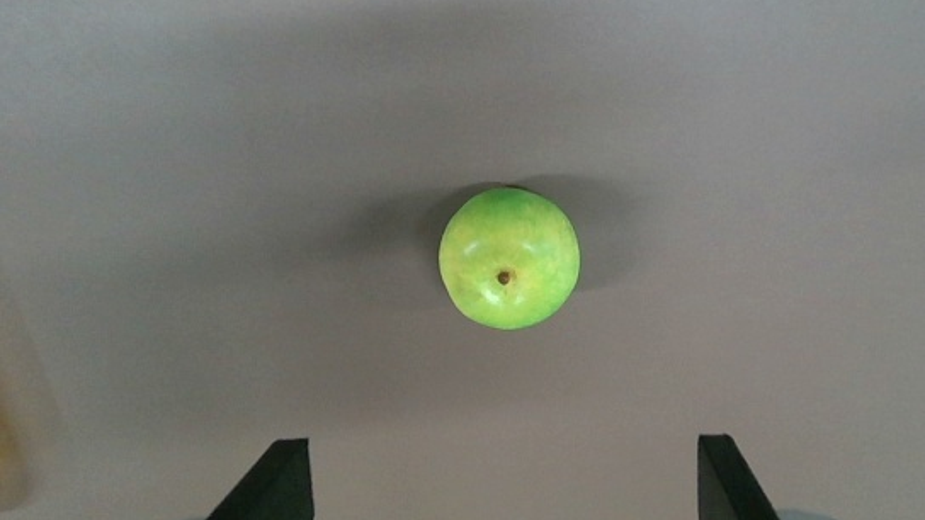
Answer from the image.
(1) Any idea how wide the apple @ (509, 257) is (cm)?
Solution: My estimate is 8.2cm.
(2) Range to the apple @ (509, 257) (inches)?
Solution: I'd say 14.3in.
